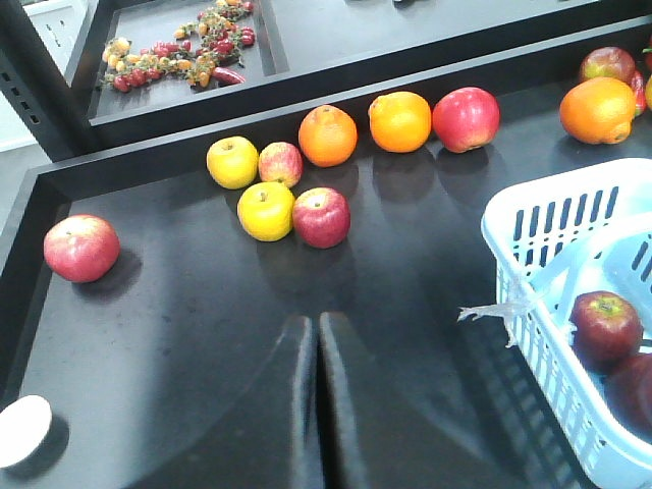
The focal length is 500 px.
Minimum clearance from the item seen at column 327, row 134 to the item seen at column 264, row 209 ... 0.09 m
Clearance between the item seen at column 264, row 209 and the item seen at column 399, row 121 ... 0.17 m
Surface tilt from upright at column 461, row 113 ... 46 deg
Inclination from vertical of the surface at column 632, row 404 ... 25 deg
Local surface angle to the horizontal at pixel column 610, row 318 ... 6 deg
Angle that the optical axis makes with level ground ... 48 deg
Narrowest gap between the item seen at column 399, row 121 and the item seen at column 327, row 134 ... 0.02 m
